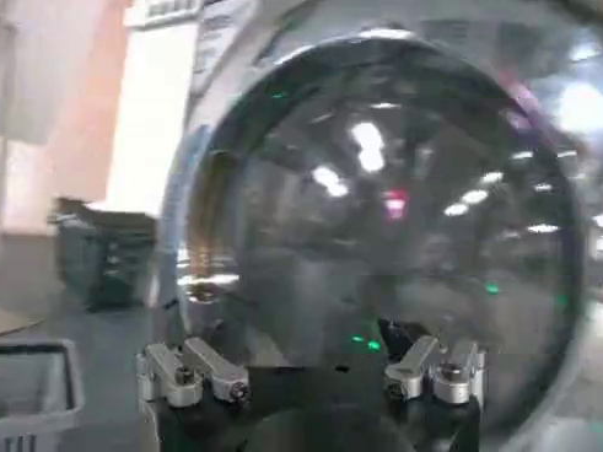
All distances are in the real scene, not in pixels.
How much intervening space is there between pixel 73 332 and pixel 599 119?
1528mm

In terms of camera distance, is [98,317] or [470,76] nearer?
[470,76]

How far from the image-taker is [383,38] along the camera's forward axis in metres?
0.417

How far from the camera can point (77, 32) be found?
1.462 m

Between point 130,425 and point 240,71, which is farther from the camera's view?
point 130,425

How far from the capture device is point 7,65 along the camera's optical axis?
1310 millimetres

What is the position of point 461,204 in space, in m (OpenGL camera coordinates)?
(0.165, 0.022, -0.428)

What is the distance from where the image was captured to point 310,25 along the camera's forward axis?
1.518 feet

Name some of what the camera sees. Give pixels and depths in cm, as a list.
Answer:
- dryer door (382, 209): 48.4 cm

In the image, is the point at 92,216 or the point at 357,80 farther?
the point at 92,216

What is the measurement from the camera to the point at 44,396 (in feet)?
2.626

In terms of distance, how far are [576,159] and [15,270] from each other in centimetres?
239.5

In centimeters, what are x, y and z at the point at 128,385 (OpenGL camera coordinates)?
(-46.8, -42.9, -106.8)

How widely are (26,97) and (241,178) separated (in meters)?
1.255

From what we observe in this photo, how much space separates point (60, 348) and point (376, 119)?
0.772 m

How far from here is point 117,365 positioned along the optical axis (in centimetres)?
117.6

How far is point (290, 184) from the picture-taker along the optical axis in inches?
21.67

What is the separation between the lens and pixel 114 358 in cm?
121.9
